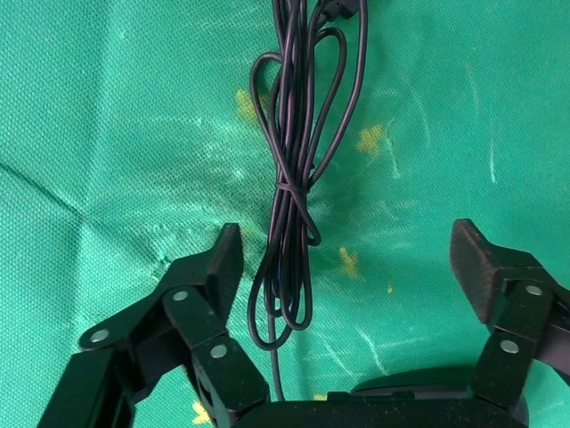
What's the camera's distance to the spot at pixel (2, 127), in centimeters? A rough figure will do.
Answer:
16
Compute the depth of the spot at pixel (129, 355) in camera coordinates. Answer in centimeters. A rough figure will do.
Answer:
10
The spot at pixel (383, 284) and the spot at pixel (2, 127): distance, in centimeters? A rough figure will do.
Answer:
18
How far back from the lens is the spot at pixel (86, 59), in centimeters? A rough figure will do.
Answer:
16
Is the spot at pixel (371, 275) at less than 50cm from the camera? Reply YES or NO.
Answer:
YES
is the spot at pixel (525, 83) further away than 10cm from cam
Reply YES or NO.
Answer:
YES
